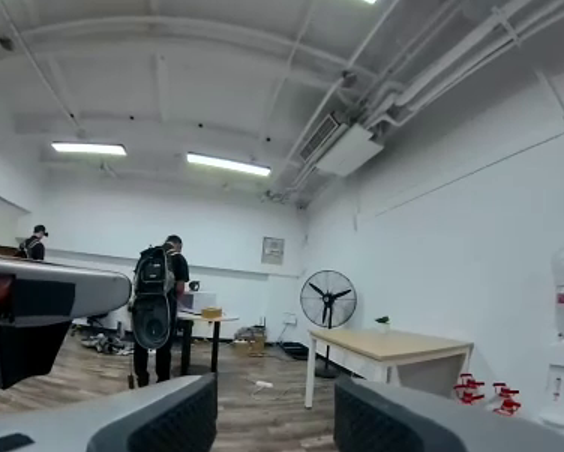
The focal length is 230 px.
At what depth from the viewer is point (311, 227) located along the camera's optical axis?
14.973 ft

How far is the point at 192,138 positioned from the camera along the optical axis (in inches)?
132.52

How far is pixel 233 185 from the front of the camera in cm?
440.9

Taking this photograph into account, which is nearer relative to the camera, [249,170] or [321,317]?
[321,317]

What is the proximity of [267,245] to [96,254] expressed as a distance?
325.7 centimetres

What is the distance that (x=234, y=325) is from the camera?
3.93 m

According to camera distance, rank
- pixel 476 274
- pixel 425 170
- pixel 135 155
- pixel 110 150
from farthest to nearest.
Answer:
pixel 135 155, pixel 110 150, pixel 425 170, pixel 476 274

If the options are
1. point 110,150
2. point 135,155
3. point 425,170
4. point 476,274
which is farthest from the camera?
point 135,155

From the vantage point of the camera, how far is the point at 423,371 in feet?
5.20

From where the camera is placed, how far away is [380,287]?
2.42m

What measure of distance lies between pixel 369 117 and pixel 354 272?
6.216 feet

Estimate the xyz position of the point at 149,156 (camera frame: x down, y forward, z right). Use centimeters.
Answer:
(-129.1, 371.9, -233.3)

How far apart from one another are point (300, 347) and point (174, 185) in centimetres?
391.6

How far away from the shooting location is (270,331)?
4096 millimetres

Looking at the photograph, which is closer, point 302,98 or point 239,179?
point 302,98

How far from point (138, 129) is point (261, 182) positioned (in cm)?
226.4

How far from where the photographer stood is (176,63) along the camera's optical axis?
225.2 cm

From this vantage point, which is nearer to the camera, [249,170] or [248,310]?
[249,170]

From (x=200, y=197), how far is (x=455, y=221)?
13.272 feet

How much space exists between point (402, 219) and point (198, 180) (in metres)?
3.56

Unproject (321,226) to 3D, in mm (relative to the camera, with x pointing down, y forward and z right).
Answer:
(-7, 4114, 722)

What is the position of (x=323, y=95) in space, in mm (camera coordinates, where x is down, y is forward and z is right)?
(-1595, 2631, 493)

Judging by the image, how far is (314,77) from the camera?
226.9 centimetres
